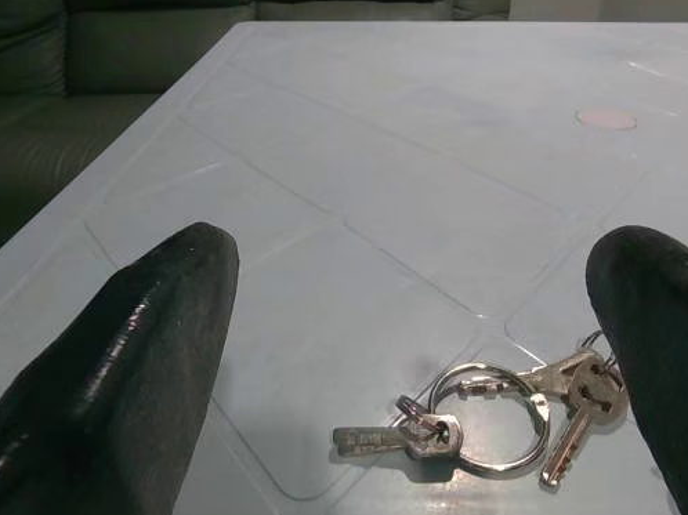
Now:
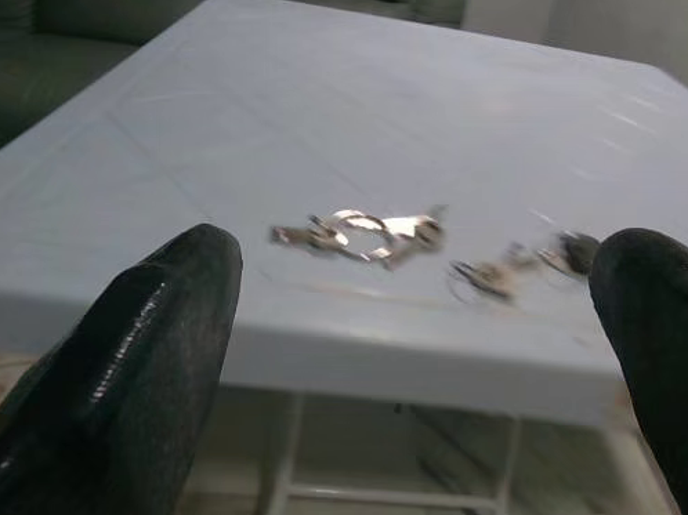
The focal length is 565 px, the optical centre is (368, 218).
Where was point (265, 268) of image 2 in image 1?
out of view
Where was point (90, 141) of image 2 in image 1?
[59, 284]
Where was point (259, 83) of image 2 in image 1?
[291, 140]
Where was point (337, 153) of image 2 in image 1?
[412, 239]
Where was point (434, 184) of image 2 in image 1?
[566, 271]
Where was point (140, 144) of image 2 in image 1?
hidden
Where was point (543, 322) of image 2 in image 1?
out of view
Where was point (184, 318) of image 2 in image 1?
on the gripper
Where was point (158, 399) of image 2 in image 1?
on the gripper
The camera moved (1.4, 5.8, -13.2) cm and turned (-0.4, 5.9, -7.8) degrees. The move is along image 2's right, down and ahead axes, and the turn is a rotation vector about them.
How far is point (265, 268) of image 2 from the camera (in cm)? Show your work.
Match in image 1: out of view, so can't triangulate
Depth: about 28.6 cm
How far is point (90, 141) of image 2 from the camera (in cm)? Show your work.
Match in image 1: (59, 284)
Lens distortion: small
Without the rotation = (59, 284) rotated by (0.4, -5.9, 7.8) degrees = (-27, 235)
Parallax in x = -27 - 90 = -117 px
Pixels from centre = -27 - 368 = -395 px
Depth = (focal length * move right - pixels from centre * move ahead) / parallax = (565 * 1.4 - (-395) * (-13.2)) / (-117) = (791 - 5214) / (-117) = -4423 / (-117) = 37.8 cm
